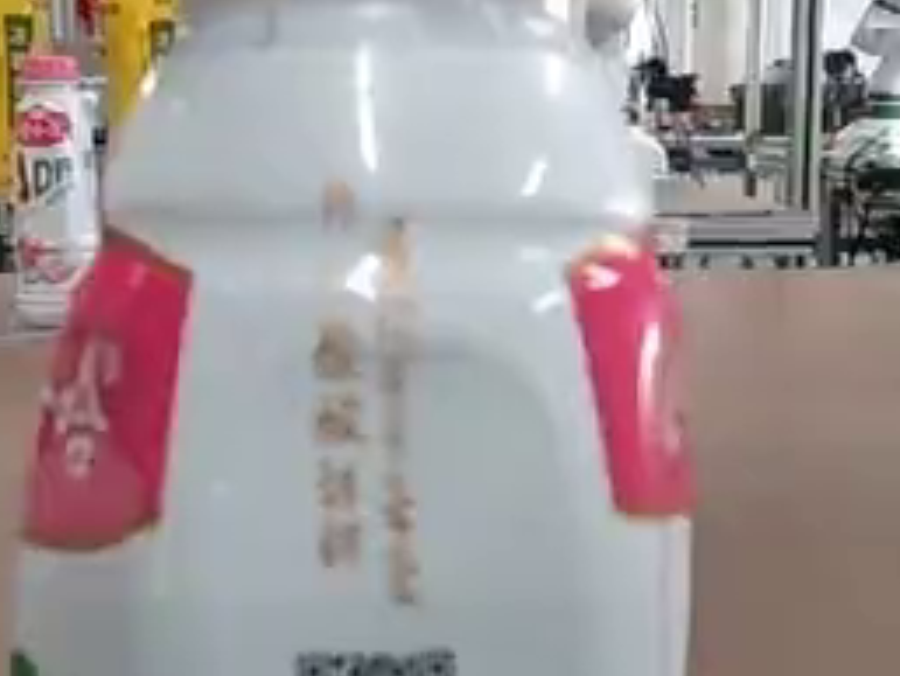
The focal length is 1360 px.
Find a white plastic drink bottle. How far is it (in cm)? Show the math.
Location: (355, 604)
Edge pixels: (54, 370), (673, 399)
Apparent size = sqrt((673 - 54)^2 + (399 - 370)^2) = 620 px
Real size ≈ 4.7 cm
Depth = focal length * real size / apparent size = 1360 * 4.7 / 620 = 10.3 cm
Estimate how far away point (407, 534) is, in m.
0.10
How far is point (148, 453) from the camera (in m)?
0.10
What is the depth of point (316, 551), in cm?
9.5
